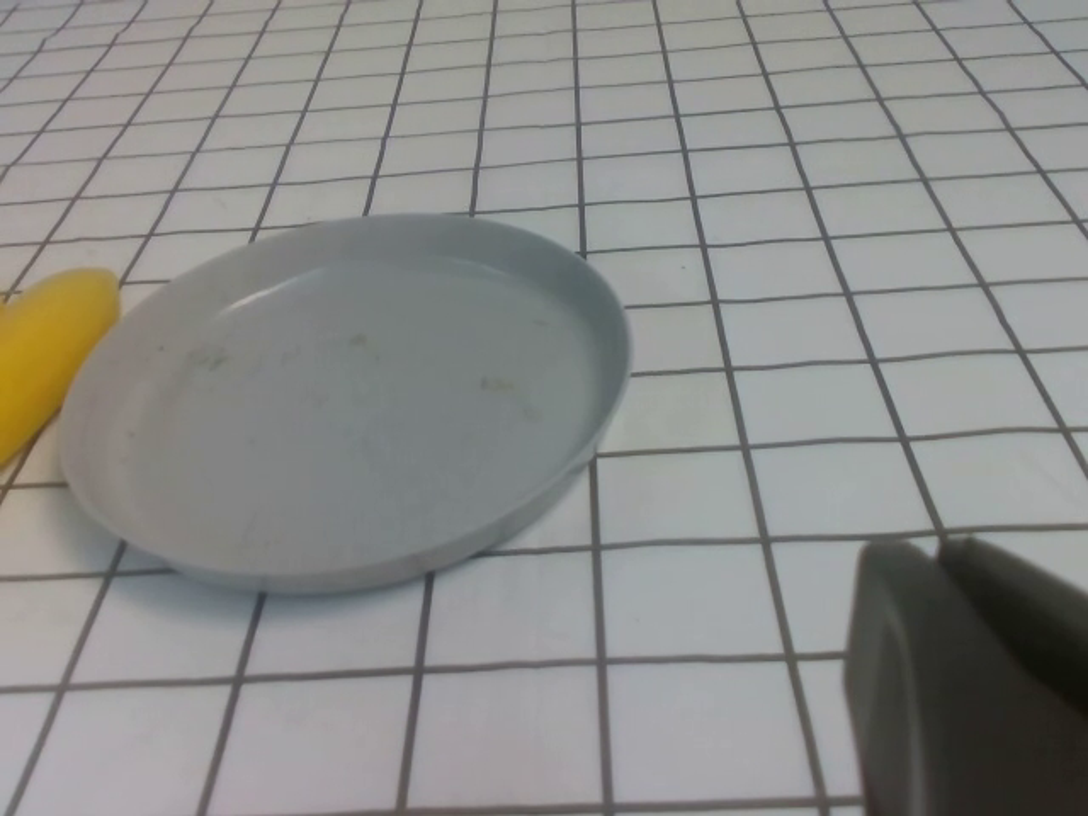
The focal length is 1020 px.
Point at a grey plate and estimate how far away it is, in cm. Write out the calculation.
Location: (342, 390)
Opposite edges: (59, 441), (629, 370)
Apparent size = √((629 - 59)² + (441 - 370)²) = 574 px
True size ≈ 17.7 cm
Depth = focal length × true size / apparent size = 1020 × 17.7 / 574 = 31.5 cm
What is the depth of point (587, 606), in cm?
27.0
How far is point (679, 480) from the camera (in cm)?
30.2
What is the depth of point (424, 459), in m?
0.313
